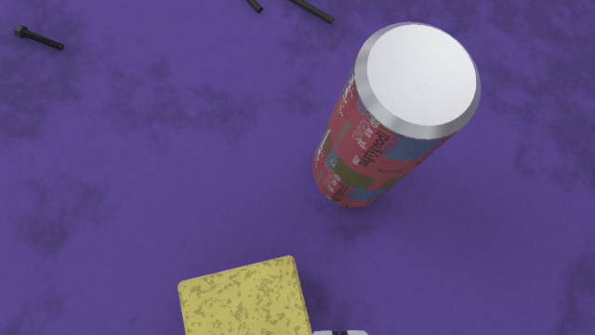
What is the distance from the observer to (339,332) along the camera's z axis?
0.282m

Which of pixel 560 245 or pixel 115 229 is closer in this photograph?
pixel 115 229

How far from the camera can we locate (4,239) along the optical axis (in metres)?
0.277

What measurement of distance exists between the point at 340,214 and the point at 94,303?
0.519ft

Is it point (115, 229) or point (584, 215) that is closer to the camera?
point (115, 229)

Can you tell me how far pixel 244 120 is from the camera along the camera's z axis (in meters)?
0.316

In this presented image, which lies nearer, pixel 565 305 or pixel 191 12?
pixel 565 305

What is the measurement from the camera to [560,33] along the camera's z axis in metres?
0.366

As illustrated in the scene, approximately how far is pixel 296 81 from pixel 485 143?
0.142 metres

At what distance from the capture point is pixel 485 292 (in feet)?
0.980

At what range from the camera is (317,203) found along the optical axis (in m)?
0.304

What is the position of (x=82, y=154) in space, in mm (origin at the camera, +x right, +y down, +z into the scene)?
(-137, -9, 297)

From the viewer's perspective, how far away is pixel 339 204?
0.299 meters

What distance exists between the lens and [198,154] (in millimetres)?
305

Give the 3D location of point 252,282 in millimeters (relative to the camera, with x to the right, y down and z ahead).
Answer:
(-24, 61, 248)

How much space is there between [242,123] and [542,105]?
0.726 ft

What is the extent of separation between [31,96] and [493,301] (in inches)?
12.90
